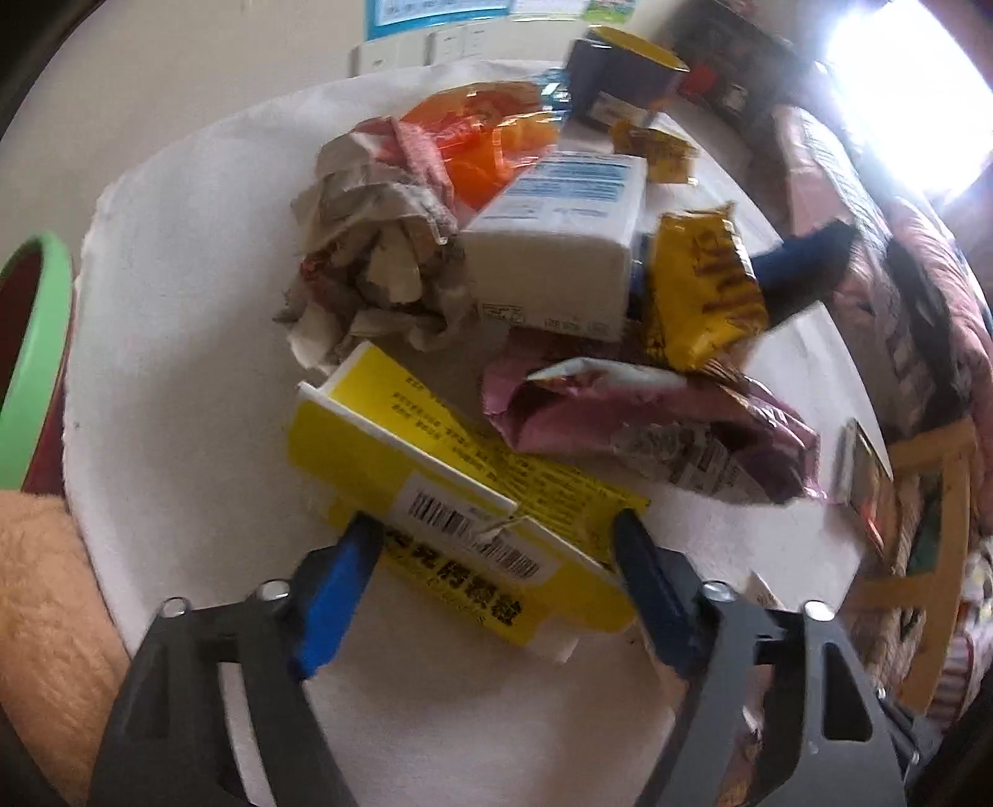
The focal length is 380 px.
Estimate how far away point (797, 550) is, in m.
0.16
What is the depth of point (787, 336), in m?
0.21
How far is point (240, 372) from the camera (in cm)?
12.8
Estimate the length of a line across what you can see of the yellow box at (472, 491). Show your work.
True span: about 3.5 cm
Edge pixels: (439, 551), (501, 441)
Span in pixels = sqrt((501 - 439)^2 + (551 - 441)^2) = 126 px
